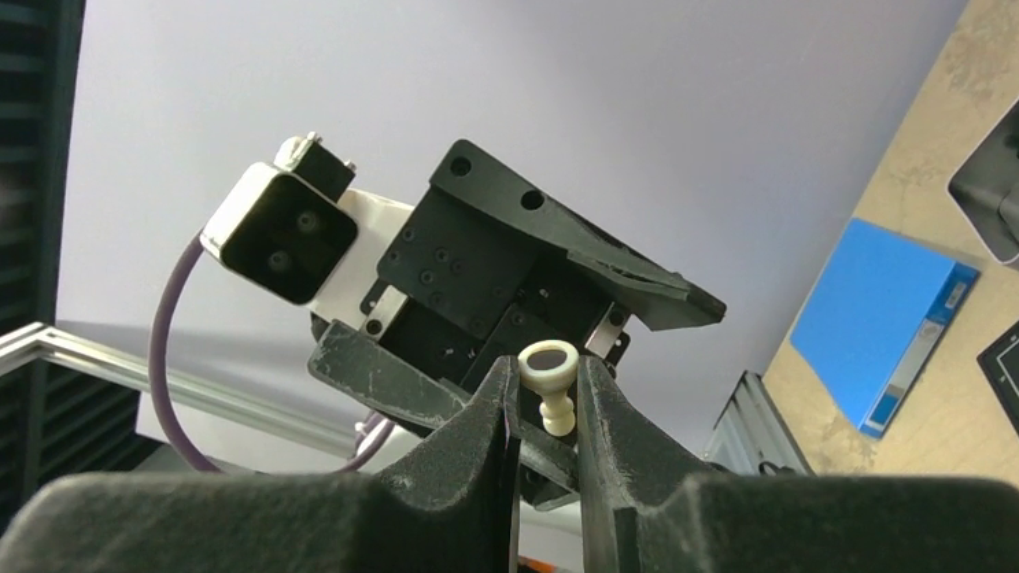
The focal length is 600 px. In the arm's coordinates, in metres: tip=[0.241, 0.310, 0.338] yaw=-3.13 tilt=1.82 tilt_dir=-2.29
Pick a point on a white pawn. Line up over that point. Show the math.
White pawn: pixel (547, 361)
Going straight down, the gripper lands at: (550, 366)
Error right in the image ≈ 0.002 m
Error up in the image ≈ -0.005 m
Image right, in the arm's axes = (cos(yaw), sin(yaw)) = (cos(-3.13), sin(-3.13)) = (-1.000, -0.012)
Image up, in the arm's axes = (-sin(yaw), cos(yaw)) = (0.012, -1.000)
Move = error right × image right + error up × image up = 0.002 × (-1.000, -0.012) + (-0.005) × (0.012, -1.000) = (-0.002, 0.005) m
Goal = tip + move = (0.241, 0.310) + (-0.002, 0.005) = (0.239, 0.315) m
Length of the move = √((-0.002)² + 0.005²) = 0.005 m
Lined up already (within 0.02 m)? 0.005 < 0.02, so yes
